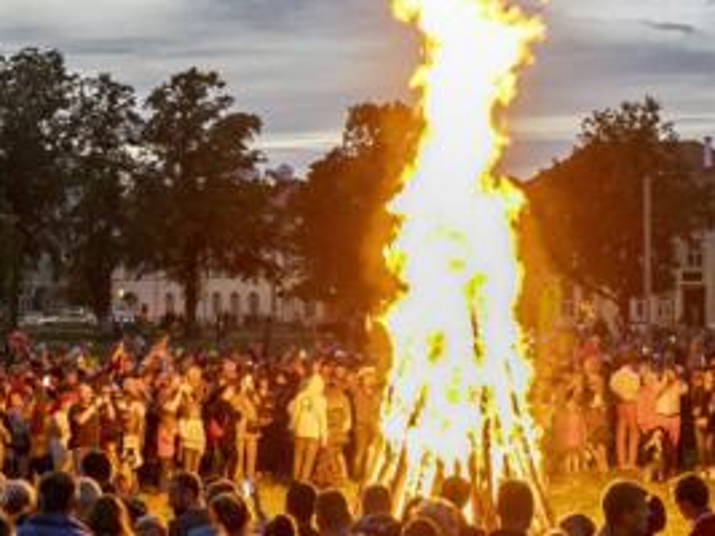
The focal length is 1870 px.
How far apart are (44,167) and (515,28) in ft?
170

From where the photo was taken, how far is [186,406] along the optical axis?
21.5m

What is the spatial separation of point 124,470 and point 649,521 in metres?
11.1

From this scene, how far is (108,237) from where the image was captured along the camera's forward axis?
68325 millimetres

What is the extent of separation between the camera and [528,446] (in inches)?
614

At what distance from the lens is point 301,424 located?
2154 cm

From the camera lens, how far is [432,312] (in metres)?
16.3

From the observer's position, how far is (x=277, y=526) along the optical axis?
335 inches

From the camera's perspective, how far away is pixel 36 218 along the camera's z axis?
225 ft

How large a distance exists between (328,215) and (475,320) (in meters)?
52.8

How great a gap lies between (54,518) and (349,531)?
1.33 metres

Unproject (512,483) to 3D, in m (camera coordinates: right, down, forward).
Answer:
(0.70, 0.97, 8.40)

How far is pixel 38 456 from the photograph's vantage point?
1816cm

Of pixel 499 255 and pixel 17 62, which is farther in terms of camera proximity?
pixel 17 62

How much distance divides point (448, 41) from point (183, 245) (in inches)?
2088

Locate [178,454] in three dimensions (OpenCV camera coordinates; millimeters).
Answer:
(-2071, 2154, 21782)

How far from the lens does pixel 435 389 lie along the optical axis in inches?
619

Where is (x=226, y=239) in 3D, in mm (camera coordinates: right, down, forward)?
(-4810, -1034, 69083)

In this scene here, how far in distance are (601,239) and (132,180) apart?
17569 mm

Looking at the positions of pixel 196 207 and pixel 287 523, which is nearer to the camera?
pixel 287 523

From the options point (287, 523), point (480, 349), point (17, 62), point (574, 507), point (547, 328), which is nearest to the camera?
point (287, 523)

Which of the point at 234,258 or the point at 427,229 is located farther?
the point at 234,258

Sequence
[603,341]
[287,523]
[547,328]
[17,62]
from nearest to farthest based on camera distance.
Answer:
[287,523] → [603,341] → [547,328] → [17,62]
